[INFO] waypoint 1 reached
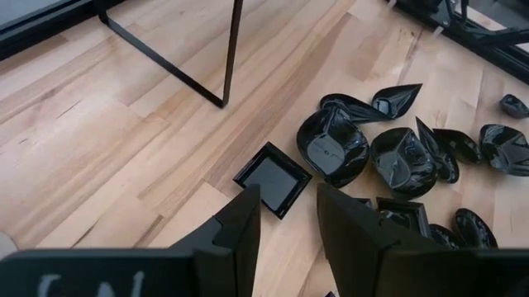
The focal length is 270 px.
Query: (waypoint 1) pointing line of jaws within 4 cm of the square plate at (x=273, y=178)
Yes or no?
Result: no
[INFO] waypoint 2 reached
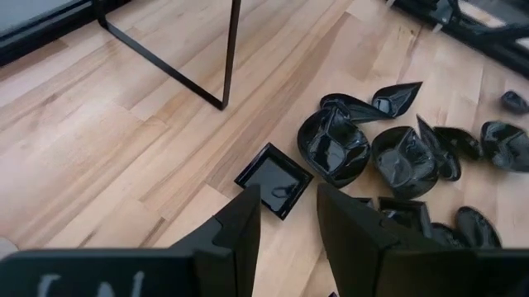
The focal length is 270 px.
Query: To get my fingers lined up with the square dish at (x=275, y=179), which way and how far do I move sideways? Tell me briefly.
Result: For the square dish at (x=275, y=179): 0.2 cm left.
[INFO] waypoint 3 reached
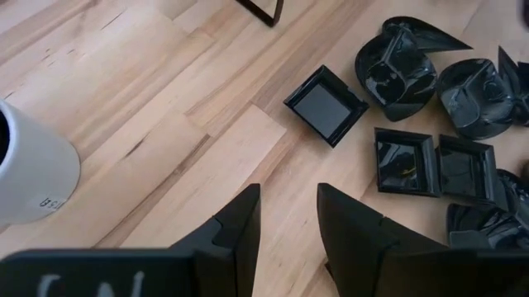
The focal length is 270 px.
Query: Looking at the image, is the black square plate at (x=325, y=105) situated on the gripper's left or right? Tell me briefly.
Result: Hmm, right.
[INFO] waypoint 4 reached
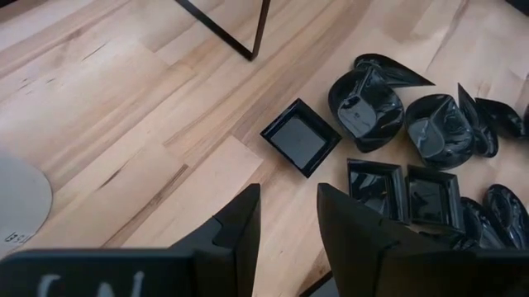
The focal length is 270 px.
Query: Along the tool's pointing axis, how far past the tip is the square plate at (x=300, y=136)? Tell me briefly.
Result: About 16.6 cm, forward only.
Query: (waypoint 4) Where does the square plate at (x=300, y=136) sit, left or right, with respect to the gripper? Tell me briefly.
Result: Right!
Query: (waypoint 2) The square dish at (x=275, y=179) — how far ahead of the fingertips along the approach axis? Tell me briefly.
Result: Approx. 16.0 cm.
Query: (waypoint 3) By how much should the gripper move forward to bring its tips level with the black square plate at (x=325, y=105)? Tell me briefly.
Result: Around 16.1 cm forward.
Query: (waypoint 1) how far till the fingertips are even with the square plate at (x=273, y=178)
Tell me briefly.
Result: 16.1 cm more.
